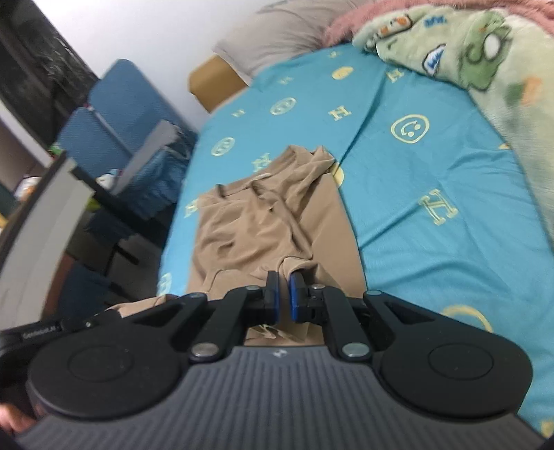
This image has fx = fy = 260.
I'm trying to tell which is farther from the camera, the green blanket at (467, 45) or the pillow at (277, 31). the pillow
Need depth of the point at (407, 340) from the camera. 57 mm
How much distance separates the camera from the bedsheet at (432, 172)? 331 mm
